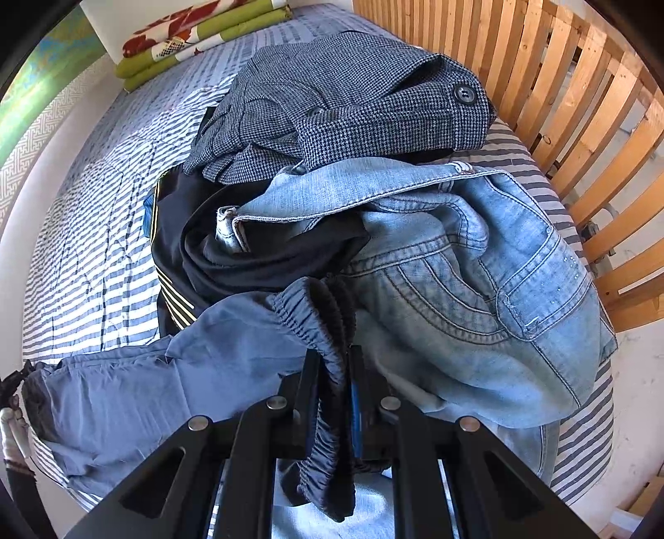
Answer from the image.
Which of the two, the spot at (500,312) or the spot at (243,256), is further from the camera?
1) the spot at (500,312)
2) the spot at (243,256)
1) the spot at (500,312)
how far away is the spot at (495,190) from the camera in this shot
1) 2.9in
2) 1.6in
3) 5.2in
3) 5.2in
Depth ordering question: the spot at (282,242) in front of the spot at (439,434) relative to the camera?
1) No
2) Yes
1) No
Need depth of the spot at (359,315) from the camera.
1) 1.4in
2) 6.2in
3) 2.9in
2) 6.2in
